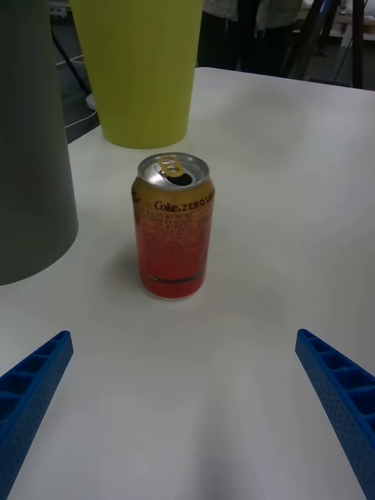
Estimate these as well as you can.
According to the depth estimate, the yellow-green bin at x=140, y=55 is 42 centimeters from the camera.
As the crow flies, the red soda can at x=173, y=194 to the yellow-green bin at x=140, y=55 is 31 centimeters.
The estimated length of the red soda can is 13 centimeters.
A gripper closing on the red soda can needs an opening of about 6 centimeters.
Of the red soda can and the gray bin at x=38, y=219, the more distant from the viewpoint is the gray bin.
